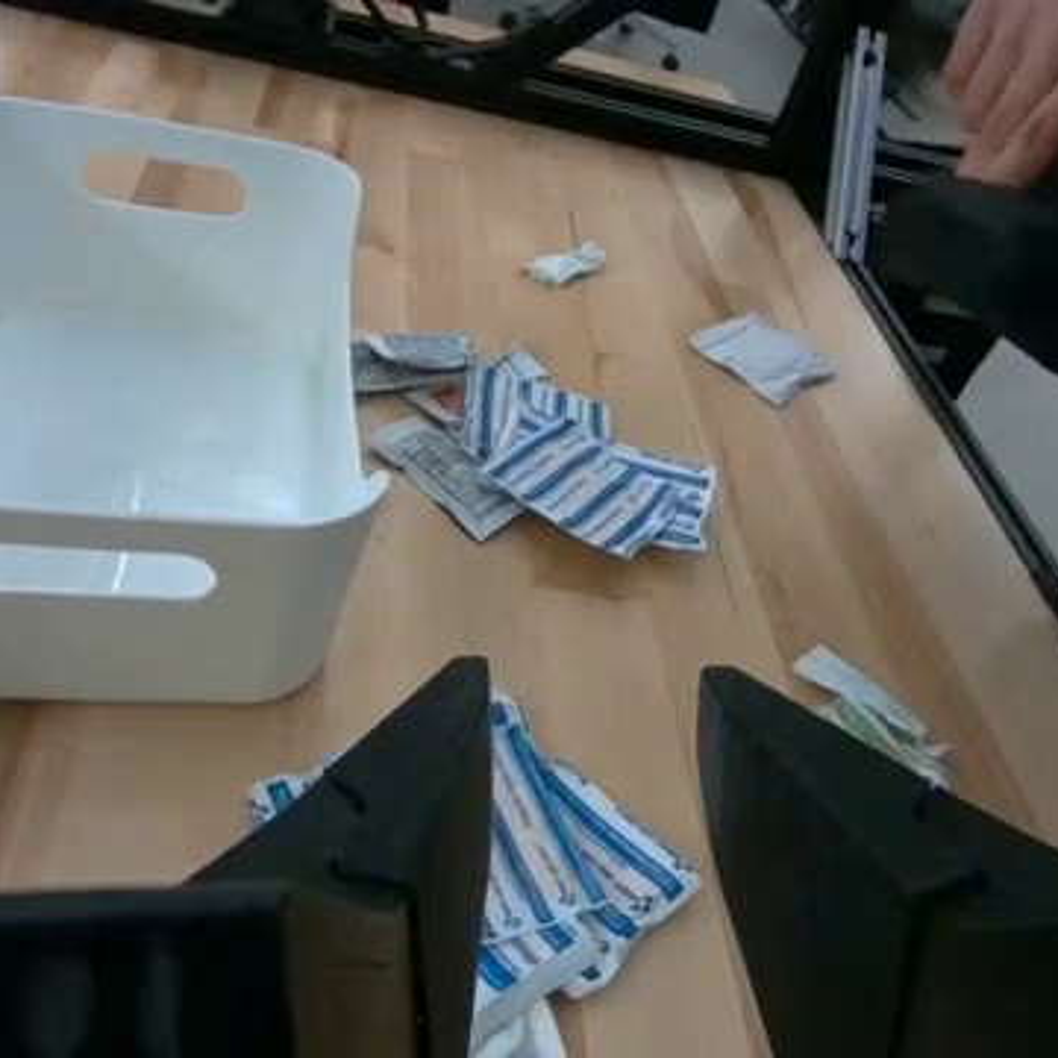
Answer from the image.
the blue-striped packet at pixel <592, 495> span across: 6.3 centimetres
the blue-striped packet at pixel <592, 495> compared to the small white packet at pixel <742, 342>, nearer: The blue-striped packet
3D distance between the small white packet at pixel <742, 342> and the blue-striped packet at pixel <592, 495>: 17.7 centimetres
